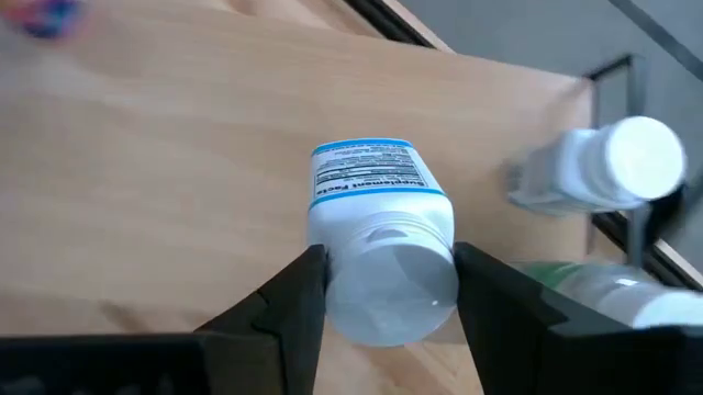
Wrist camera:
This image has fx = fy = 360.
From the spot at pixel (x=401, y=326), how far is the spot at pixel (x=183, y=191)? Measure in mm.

171mm

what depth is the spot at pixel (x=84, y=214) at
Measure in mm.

211mm

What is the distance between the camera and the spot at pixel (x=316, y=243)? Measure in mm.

115mm

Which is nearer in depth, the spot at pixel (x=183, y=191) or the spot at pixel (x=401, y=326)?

the spot at pixel (x=401, y=326)

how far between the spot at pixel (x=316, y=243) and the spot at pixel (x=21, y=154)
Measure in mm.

214mm

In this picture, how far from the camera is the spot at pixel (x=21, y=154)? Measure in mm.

210mm

